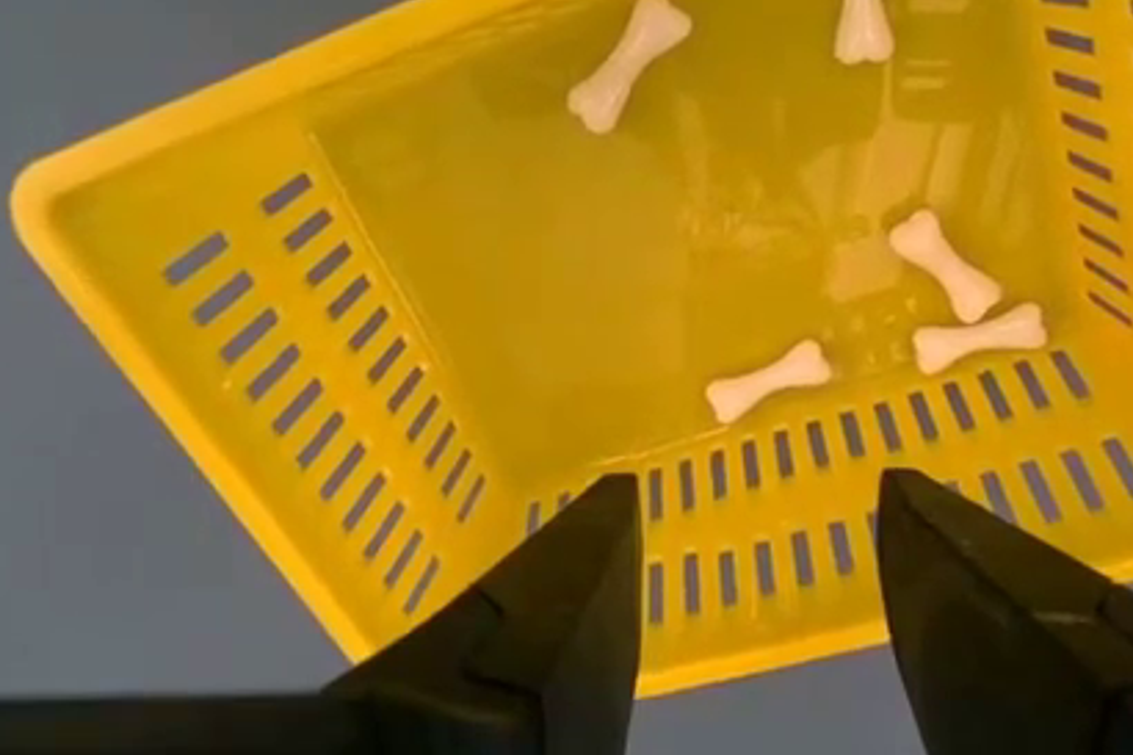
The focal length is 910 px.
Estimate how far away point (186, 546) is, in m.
0.212
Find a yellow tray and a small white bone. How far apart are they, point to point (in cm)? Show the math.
Yellow tray: pixel (418, 291), depth ≈ 17.7 cm
Small white bone: pixel (659, 29), depth ≈ 14.8 cm
Gap in the image plane ≈ 6.2 cm
Depth gap = 17.7 - 14.8 = 2.9 cm
Straight-line distance = √(gap in the image plane² + depth gap²) = √(6.2² + 2.9²) = 6.8 cm
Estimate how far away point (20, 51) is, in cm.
15.7
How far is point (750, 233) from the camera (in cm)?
16.9
